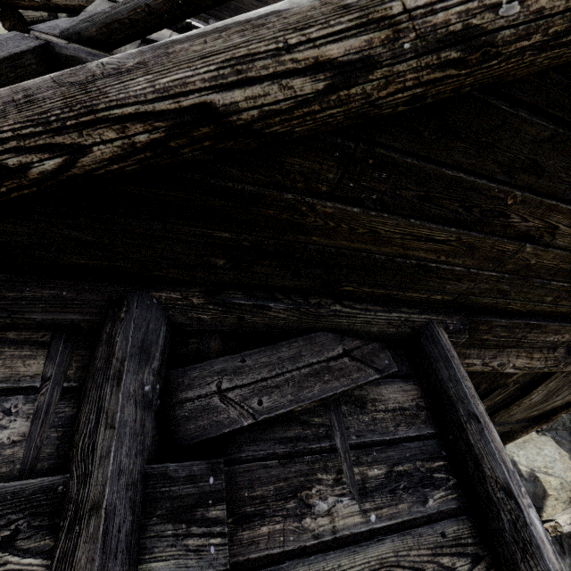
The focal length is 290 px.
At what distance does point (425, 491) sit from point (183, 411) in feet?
5.14

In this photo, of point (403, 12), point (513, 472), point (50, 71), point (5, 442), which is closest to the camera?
point (403, 12)

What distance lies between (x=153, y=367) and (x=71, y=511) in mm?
622

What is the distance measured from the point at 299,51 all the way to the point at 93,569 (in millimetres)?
1871

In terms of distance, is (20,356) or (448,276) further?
(448,276)

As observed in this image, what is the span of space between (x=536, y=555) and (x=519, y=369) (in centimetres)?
216

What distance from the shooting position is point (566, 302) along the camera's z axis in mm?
2764

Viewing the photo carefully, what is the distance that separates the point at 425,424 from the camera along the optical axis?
2.05 m

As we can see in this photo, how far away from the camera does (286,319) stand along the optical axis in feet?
6.52

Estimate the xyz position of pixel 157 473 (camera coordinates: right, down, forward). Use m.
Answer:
(-0.58, 0.85, 1.30)

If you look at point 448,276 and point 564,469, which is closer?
point 448,276

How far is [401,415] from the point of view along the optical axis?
204 cm

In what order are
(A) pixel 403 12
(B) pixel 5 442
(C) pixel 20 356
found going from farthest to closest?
1. (C) pixel 20 356
2. (B) pixel 5 442
3. (A) pixel 403 12

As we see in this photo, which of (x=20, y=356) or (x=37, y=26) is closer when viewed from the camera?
(x=20, y=356)

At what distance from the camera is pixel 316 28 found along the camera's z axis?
2.62ft

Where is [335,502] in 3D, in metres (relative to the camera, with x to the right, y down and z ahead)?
(0.28, 1.21, 1.59)

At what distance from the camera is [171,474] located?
4.29ft

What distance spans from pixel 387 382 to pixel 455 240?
1116 millimetres

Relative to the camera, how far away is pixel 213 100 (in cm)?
89

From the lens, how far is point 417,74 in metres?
0.88

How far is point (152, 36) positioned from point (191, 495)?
8.23 m

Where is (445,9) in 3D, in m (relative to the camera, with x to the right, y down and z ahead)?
(0.44, -0.76, 0.78)

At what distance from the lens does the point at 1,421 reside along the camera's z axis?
52.4 inches
